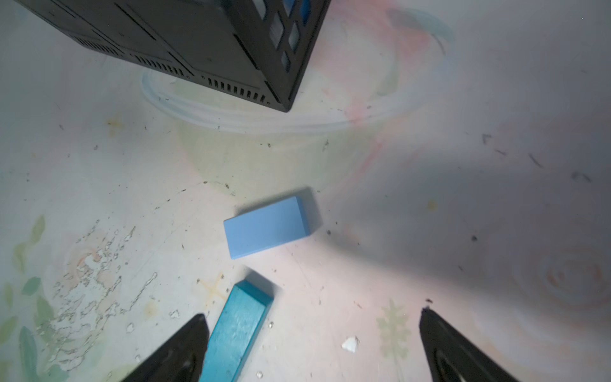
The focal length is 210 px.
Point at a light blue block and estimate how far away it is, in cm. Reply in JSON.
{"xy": [274, 224], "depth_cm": 15.7}
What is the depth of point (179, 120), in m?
0.202
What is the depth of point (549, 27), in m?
0.144
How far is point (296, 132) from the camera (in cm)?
17.5
